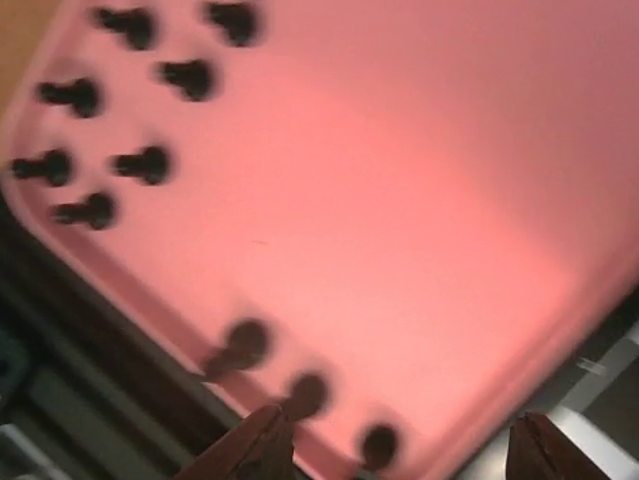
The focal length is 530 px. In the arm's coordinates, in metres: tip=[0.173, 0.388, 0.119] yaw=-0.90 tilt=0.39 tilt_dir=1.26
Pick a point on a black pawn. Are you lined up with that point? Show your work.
Black pawn: at (52, 166)
Going straight down, the gripper lands at: (468, 309)
Error right in the image ≈ -0.167 m
Error up in the image ≈ 0.051 m
Image right, in the arm's axes = (cos(yaw), sin(yaw)) = (cos(-0.90), sin(-0.90)) = (0.622, -0.783)
Image up, in the arm's axes = (-sin(yaw), cos(yaw)) = (0.783, 0.622)
Move = error right × image right + error up × image up = -0.167 × (0.622, -0.783) + 0.051 × (0.783, 0.622) = (-0.064, 0.162) m
New position = tip + move = (0.173, 0.388) + (-0.064, 0.162) = (0.109, 0.550) m
Distance to move = √((-0.064)² + 0.162²) = 0.174 m
Lined up (within 0.02 m)? 0.174 ≥ 0.02, so no
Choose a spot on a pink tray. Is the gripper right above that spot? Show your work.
Pink tray: at (475, 121)
Going straight down, the gripper lands at: (468, 309)
Error right in the image ≈ 0.001 m
Error up in the image ≈ 0.067 m
Image right, in the arm's axes = (cos(yaw), sin(yaw)) = (cos(-0.90), sin(-0.90)) = (0.622, -0.783)
Image up, in the arm's axes = (-sin(yaw), cos(yaw)) = (0.783, 0.622)
Move = error right × image right + error up × image up = 0.001 × (0.622, -0.783) + 0.067 × (0.783, 0.622) = (0.053, 0.041) m
New position = tip + move = (0.173, 0.388) + (0.053, 0.041) = (0.226, 0.429) m
Distance to move = √(0.053² + 0.041²) = 0.067 m
Lined up (within 0.02 m)? 0.067 ≥ 0.02, so no
